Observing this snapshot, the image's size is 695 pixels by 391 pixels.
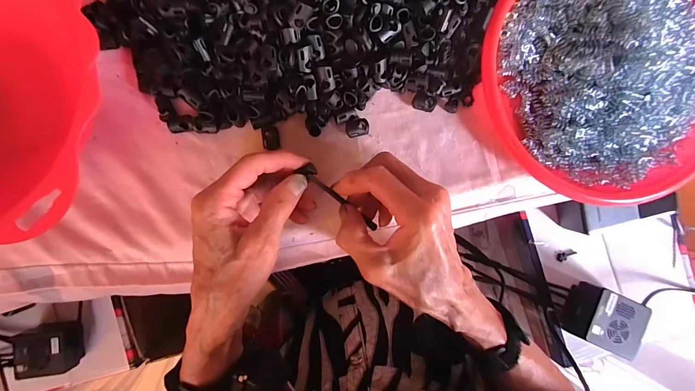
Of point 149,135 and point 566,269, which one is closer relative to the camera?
point 149,135

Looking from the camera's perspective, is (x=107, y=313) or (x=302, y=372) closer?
(x=302, y=372)

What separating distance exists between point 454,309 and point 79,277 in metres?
0.309

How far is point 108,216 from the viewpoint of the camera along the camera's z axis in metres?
0.281

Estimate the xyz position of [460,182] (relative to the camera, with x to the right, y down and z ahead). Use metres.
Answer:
(0.102, -0.011, 0.297)

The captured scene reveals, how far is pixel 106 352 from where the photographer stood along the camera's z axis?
59.0 cm

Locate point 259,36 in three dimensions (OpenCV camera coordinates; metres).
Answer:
(-0.068, -0.122, 0.251)

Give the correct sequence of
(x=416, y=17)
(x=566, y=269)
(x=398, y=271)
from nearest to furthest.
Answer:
(x=398, y=271) → (x=416, y=17) → (x=566, y=269)

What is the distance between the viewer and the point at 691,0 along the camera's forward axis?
0.939 feet

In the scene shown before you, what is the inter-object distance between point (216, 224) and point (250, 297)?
0.179 ft

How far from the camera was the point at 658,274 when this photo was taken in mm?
508

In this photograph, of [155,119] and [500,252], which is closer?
[155,119]

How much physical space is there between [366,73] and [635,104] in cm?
22.8

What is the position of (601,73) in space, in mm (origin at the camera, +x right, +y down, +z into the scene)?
(211, -102, 273)

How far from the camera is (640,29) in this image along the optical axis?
0.264m

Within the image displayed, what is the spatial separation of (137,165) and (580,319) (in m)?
0.551

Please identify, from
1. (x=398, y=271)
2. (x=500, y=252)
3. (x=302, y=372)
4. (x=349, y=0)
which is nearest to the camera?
(x=398, y=271)

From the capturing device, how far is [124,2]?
261mm

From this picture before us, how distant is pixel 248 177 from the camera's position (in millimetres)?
231

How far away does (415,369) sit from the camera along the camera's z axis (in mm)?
327

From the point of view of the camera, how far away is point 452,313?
24.1 centimetres

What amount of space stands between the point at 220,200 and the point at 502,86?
0.843 ft

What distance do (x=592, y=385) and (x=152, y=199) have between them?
2.468 metres
